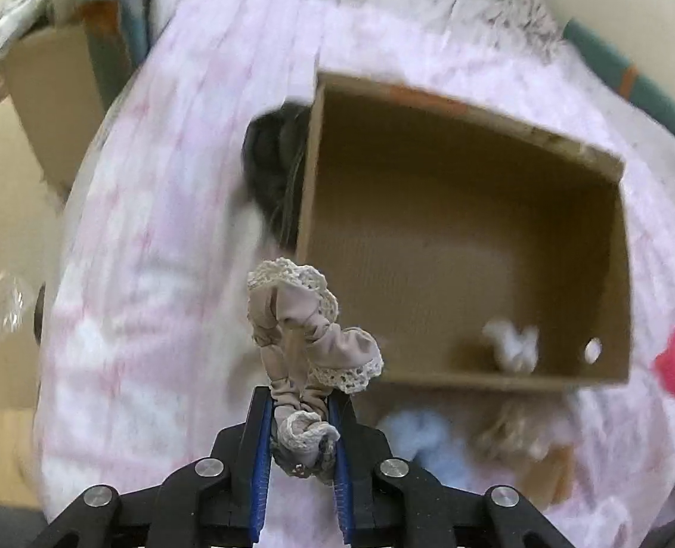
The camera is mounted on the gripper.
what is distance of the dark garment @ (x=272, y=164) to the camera Approx. 34.4 centimetres.
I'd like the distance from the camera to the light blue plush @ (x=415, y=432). Approx. 20.9 centimetres.
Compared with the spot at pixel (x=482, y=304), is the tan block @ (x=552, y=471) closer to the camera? Yes.
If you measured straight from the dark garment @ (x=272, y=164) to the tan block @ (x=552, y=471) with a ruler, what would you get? Approx. 37.8 centimetres.
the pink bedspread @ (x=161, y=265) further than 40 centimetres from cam No.
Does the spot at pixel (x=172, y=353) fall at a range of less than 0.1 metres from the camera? No.
